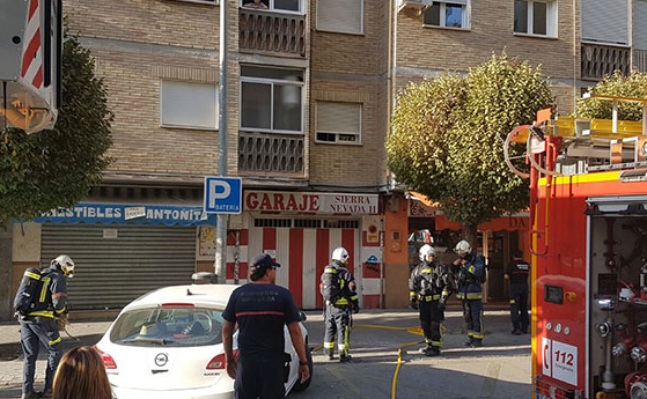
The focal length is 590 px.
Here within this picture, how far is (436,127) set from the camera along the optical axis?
1270 cm

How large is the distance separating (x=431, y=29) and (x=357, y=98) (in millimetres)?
2751

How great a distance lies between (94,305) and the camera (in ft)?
47.3

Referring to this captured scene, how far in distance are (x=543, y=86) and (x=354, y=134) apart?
5534 mm

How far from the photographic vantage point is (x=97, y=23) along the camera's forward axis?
14.2 metres

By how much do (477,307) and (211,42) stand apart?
918 centimetres

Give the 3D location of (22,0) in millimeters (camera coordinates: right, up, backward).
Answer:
(-1371, 907, -2765)

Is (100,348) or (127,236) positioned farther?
(127,236)

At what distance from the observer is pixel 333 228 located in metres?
16.3

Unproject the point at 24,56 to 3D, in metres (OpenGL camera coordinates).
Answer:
(-1.37, 0.66, -2.79)

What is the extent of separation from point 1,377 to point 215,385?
4.96 m

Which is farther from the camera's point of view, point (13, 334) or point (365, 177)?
point (365, 177)

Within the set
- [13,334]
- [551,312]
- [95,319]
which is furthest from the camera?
[95,319]

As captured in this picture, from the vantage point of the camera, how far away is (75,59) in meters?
9.84

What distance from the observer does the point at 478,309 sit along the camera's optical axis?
11204 mm

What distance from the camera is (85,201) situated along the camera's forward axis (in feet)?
45.6

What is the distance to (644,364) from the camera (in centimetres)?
460

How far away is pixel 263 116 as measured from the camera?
50.8ft

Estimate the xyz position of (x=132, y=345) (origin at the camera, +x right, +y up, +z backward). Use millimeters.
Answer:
(-1776, -1359, -5529)

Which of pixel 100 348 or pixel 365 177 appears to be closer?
pixel 100 348

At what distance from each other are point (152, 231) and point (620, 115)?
37.7 ft

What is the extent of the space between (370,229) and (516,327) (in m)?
5.13

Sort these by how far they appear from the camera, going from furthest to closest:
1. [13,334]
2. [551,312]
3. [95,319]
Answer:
[95,319] > [13,334] > [551,312]
